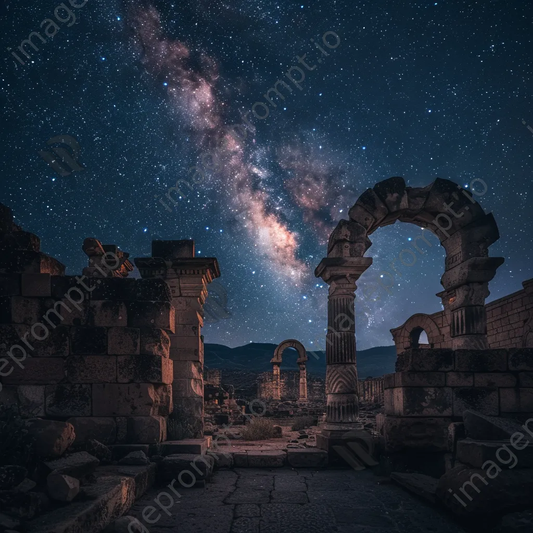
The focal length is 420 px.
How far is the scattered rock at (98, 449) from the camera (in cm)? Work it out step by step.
Edges: (88, 441), (110, 460)
Real span ≈ 34.4 cm
Apparent span = √((110 - 88)² + (460 - 441)²) = 29 px
Depth = focal length · real span / apparent span = 420 · 34.4 / 29 = 498.2 cm
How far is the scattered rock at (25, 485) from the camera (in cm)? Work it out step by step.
Edges: (18, 492), (32, 480)
Real span ≈ 14.1 cm
Apparent span = √((32 - 18)² + (492 - 480)²) = 18 px
Depth = focal length · real span / apparent span = 420 · 14.1 / 18 = 329.0 cm
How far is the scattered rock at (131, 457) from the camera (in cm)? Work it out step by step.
Edges: (118, 461), (149, 458)
Real span ≈ 37.2 cm
Apparent span = √((149 - 118)² + (461 - 458)²) = 31 px
Depth = focal length · real span / apparent span = 420 · 37.2 / 31 = 504.0 cm
